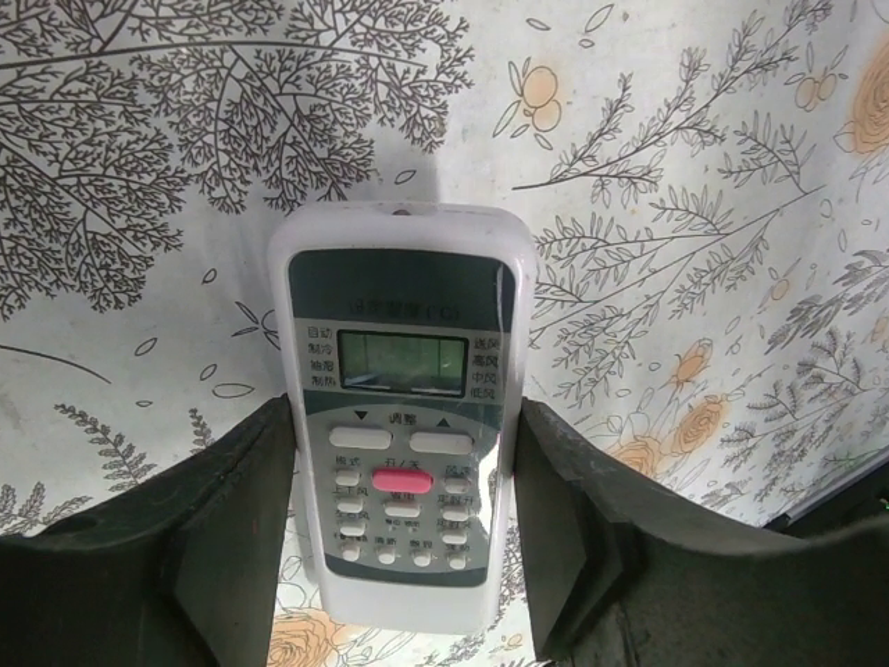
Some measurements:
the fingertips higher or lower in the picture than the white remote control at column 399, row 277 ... Lower
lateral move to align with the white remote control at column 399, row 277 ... Left 0.2 cm
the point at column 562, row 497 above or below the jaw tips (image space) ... Below
